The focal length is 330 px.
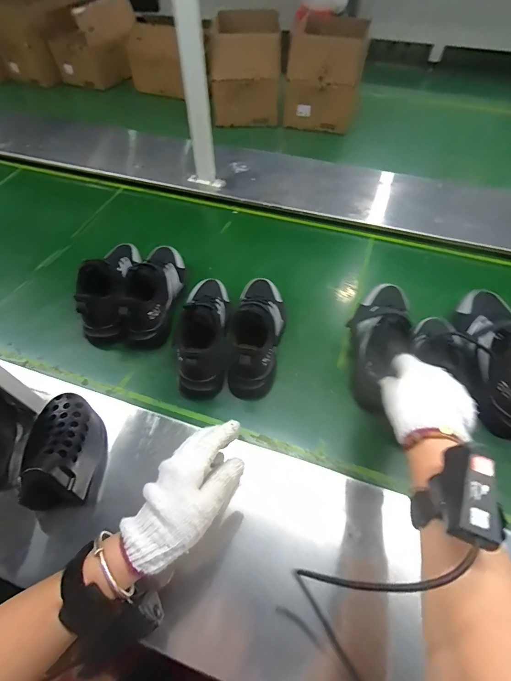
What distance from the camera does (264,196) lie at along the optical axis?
0.818 m

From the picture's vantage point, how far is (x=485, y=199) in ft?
2.685

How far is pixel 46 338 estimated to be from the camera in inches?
23.69

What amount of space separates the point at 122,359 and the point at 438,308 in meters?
0.615

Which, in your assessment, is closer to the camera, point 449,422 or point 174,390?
point 449,422

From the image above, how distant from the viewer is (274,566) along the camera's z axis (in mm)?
565

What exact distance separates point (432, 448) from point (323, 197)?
0.683m

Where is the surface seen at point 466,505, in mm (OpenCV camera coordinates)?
(153, 119, 238)

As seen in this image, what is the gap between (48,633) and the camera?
0.281m

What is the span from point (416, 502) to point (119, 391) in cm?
45.2

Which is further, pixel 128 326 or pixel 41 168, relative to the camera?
pixel 41 168

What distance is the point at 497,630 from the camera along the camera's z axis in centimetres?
21.8

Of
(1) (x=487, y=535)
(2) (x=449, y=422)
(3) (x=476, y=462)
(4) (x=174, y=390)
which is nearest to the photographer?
(1) (x=487, y=535)

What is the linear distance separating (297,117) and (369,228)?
6.775 feet

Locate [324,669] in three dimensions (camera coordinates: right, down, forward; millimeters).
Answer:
(95, 452, 451)

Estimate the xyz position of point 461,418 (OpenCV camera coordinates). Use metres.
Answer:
(0.218, 0.083, 0.349)

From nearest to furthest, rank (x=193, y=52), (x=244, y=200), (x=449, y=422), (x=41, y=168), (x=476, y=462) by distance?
1. (x=476, y=462)
2. (x=449, y=422)
3. (x=193, y=52)
4. (x=244, y=200)
5. (x=41, y=168)

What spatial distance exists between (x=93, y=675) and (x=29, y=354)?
0.480 m

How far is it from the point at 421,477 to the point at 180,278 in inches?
20.29

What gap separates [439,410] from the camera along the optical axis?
353 millimetres

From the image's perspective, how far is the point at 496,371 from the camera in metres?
0.485

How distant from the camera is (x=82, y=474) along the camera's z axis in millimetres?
413
